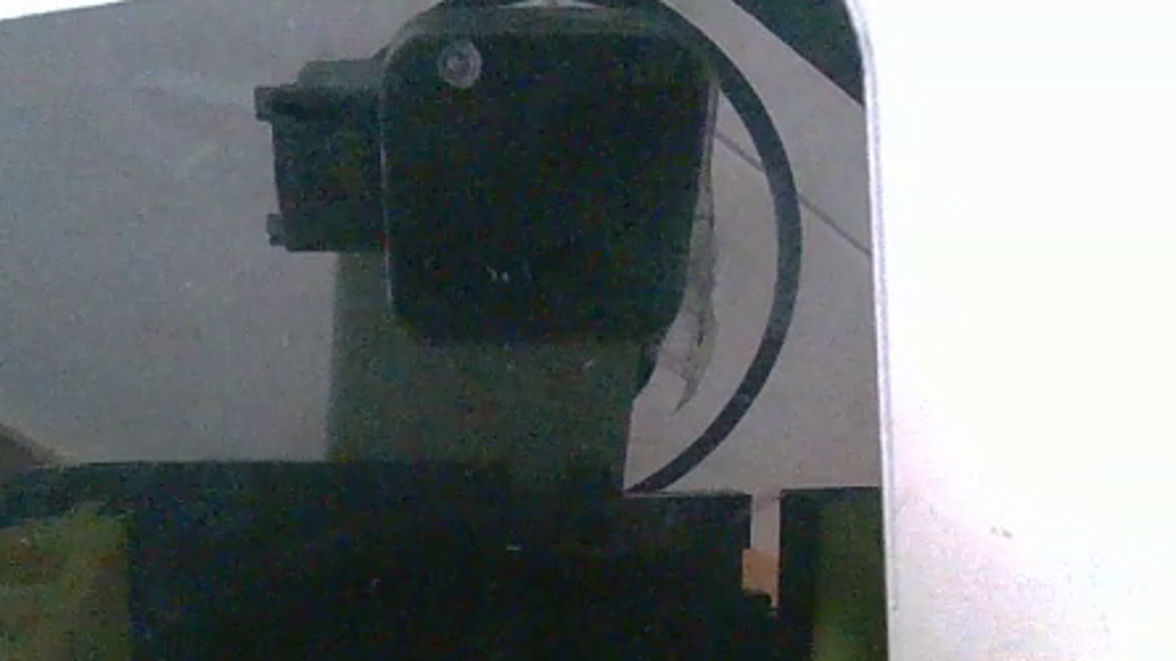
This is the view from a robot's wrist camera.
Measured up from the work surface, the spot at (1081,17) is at 0.0 centimeters.
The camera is 8.5 centimeters above the work surface.
